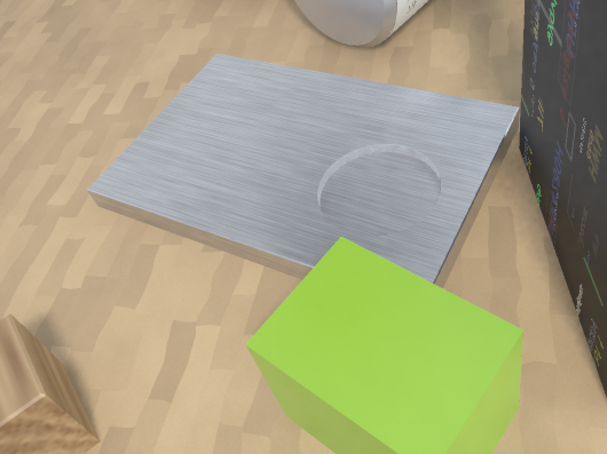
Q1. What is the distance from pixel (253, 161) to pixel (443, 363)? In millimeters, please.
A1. 144

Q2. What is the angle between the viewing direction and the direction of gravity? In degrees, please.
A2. 41

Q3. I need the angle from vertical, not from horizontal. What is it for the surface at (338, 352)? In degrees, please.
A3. 90

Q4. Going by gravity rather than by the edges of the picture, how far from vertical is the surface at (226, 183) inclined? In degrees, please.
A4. 90

